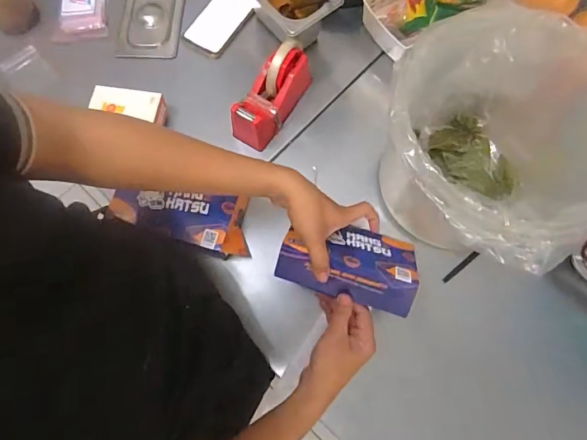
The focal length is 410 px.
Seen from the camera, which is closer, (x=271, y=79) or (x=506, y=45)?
(x=506, y=45)

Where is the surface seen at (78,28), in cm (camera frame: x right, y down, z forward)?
(-39.8, -35.4, 73.0)

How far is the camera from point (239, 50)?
2.419 feet

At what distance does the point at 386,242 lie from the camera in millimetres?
573

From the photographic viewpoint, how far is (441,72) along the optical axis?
0.52m

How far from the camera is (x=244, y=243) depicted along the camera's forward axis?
0.62 m

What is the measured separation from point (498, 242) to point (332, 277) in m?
0.20

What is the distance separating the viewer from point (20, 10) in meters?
0.72

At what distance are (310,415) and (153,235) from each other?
310 mm

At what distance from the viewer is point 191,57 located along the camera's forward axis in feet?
2.38

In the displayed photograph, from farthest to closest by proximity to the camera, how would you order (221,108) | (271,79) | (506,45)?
(221,108) → (271,79) → (506,45)

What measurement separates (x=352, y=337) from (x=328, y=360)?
0.153 ft

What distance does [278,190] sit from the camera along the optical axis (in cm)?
47.2

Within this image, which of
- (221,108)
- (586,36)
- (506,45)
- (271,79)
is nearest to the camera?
(586,36)

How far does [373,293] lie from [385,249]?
68 millimetres

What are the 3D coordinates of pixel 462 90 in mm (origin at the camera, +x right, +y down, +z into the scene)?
(246, -188, 573)

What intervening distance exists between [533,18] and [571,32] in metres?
0.04

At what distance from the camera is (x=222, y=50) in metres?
0.73

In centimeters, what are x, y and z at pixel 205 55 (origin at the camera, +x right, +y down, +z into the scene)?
(-16.0, -30.3, 72.5)

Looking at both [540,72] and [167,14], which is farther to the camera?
[167,14]

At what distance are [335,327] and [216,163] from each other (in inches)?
9.92

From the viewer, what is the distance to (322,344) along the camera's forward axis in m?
0.52

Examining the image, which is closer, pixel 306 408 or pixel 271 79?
pixel 306 408
